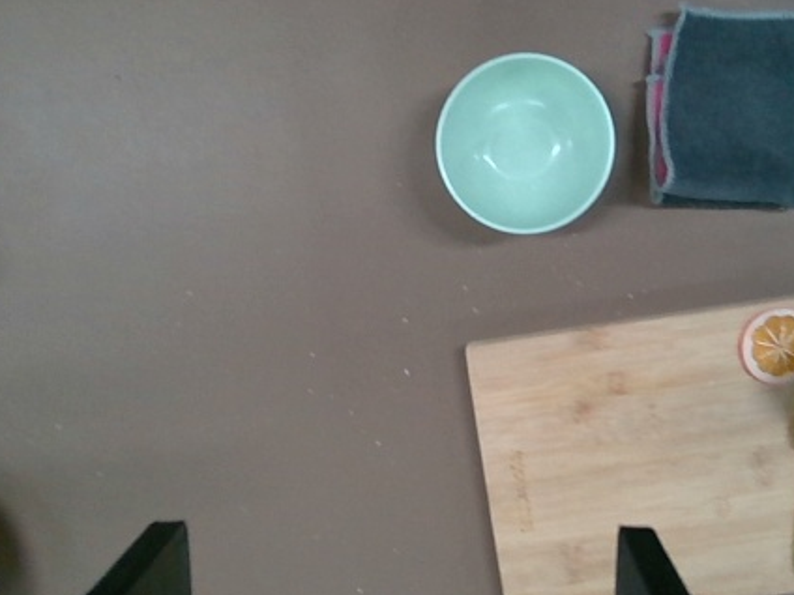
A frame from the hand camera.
[INFO] gripper move toward the blue bowl located at 525,131: 6 centimetres to the right; 12 centimetres up; 38 centimetres forward
[INFO] TCP lateral offset to the wooden board located at 637,425: 15 centimetres to the right
[INFO] the wooden board located at 637,425 along-axis offset from the gripper tips: 38 centimetres
